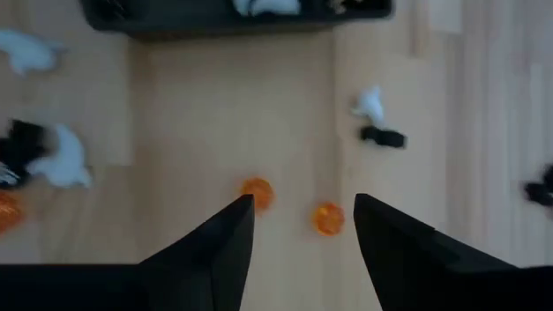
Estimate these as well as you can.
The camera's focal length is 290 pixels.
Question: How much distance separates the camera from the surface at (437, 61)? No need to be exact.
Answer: approximately 0.25 metres

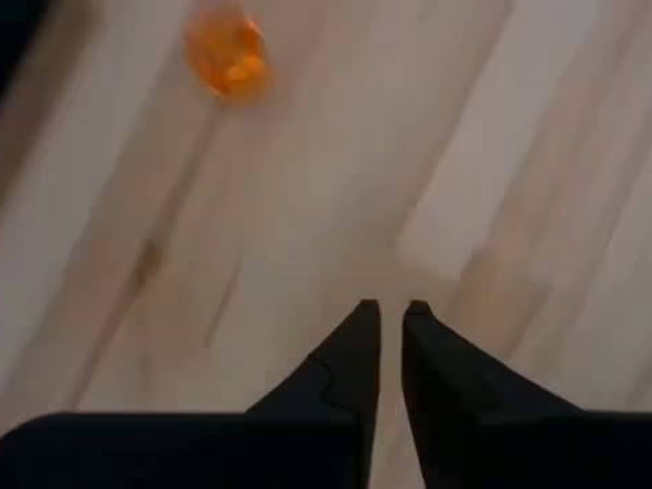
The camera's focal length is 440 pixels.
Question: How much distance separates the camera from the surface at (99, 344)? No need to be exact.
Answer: approximately 0.14 metres

